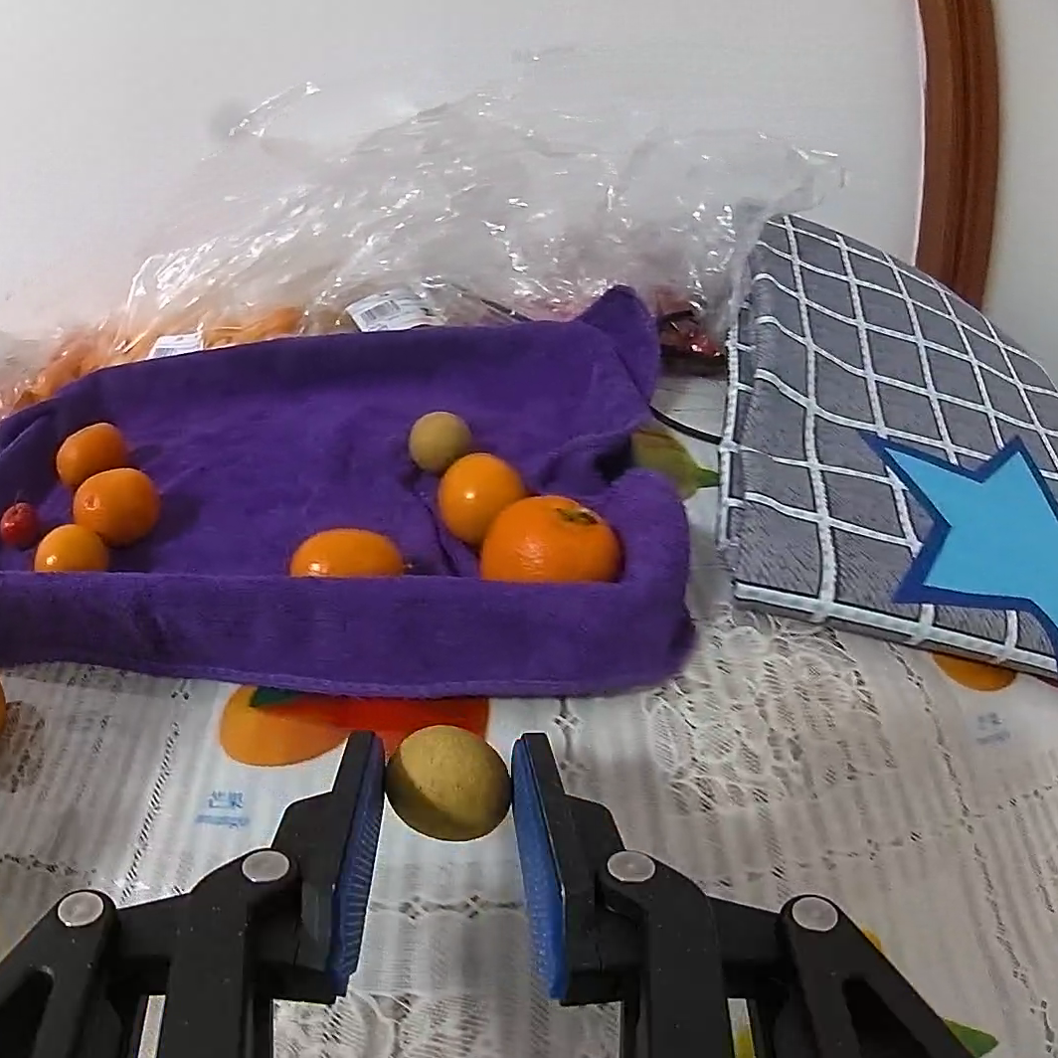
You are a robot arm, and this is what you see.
Which horizontal direction in the frame leads the small yellow fruit located at (448, 787) to the purple towel located at (266, 445)?
Left.
Taking the small yellow fruit located at (448, 787) as reference, does the small red fruit located at (18, 526) lie to the right or left of it in the picture?
Left.
Is the small yellow fruit located at (448, 787) narrow enough to fit between gripper fingers opened all the way to 5 cm?
Yep.
Which vertical direction in the frame gets the purple towel located at (266, 445) over to the small yellow fruit located at (448, 787)?
Down.
Does the small red fruit located at (18, 526) lie closer to the camera than the small yellow fruit located at (448, 787), or farther from it?
Farther.
If the purple towel located at (266, 445) were pushed to the small yellow fruit located at (448, 787), would it move closer to the viewer or farther from the viewer?
Closer.
